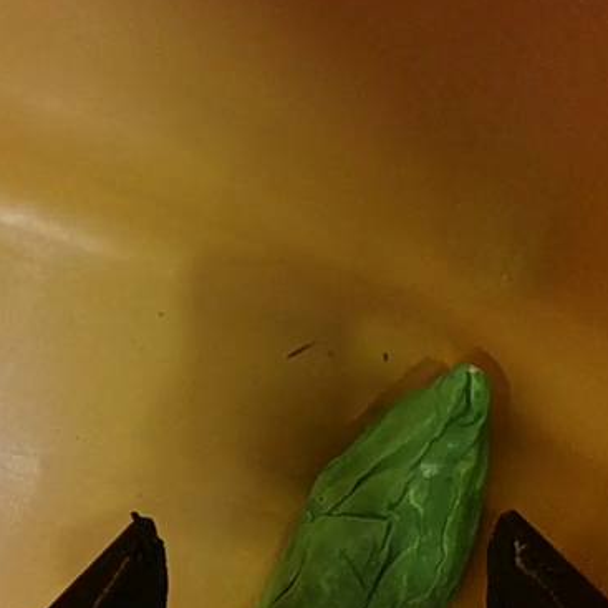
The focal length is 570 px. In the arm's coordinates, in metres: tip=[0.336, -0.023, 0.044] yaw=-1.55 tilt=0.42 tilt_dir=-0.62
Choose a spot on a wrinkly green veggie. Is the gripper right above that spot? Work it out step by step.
Wrinkly green veggie: at (368, 572)
Where the gripper would land: (286, 461)
Offset right in the image ≈ 0.009 m
Offset up in the image ≈ -0.011 m
Image right, in the arm's axes = (cos(yaw), sin(yaw)) = (cos(-1.55), sin(-1.55)) = (0.021, -1.000)
Image up, in the arm's axes = (-sin(yaw), cos(yaw)) = (1.000, 0.021)
Move = offset right × image right + offset up × image up = 0.009 × (0.021, -1.000) + (-0.011) × (1.000, 0.021) = (-0.011, -0.009) m
Target = tip + move = (0.336, -0.023) + (-0.011, -0.009) = (0.325, -0.032) m
Length of the move = √((-0.011)² + (-0.009)²) = 0.014 m
Lined up (within 0.02 m)? 0.014 < 0.02, so yes
